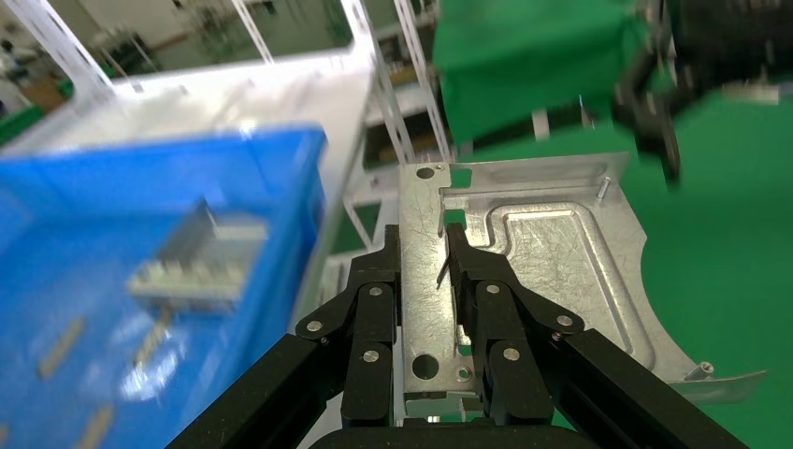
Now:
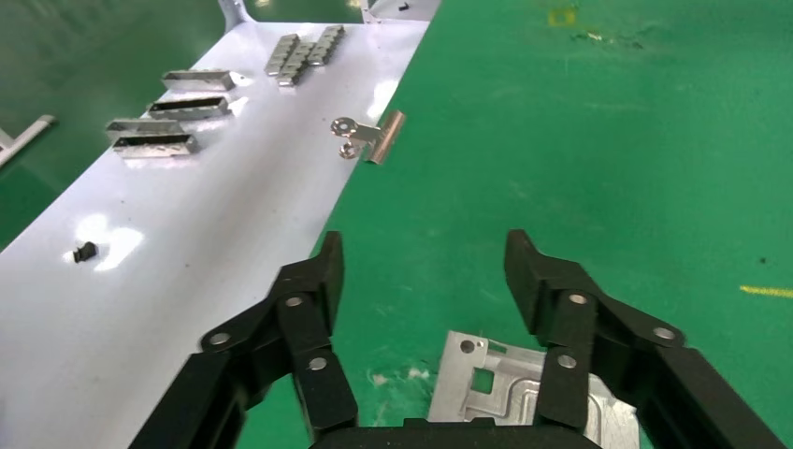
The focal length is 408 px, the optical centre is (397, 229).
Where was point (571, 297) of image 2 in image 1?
on the gripper
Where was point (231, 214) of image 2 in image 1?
out of view
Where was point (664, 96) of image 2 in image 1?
[677, 312]
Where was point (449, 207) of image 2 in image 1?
out of view
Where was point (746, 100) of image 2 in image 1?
[749, 303]
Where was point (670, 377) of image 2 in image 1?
on the gripper
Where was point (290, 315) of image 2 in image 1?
on the gripper
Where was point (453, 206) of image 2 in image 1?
out of view
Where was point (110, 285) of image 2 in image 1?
out of view
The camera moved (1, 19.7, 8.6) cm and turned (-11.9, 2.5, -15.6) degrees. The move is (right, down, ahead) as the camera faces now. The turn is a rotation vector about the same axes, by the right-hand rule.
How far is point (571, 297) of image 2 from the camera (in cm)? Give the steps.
Same point in image 1: it moves with the camera, so can't triangulate
Depth by eye ≈ 11.4 cm
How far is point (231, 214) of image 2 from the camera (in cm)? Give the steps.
Same point in image 1: out of view, so can't triangulate
Depth by eye ≈ 49.9 cm
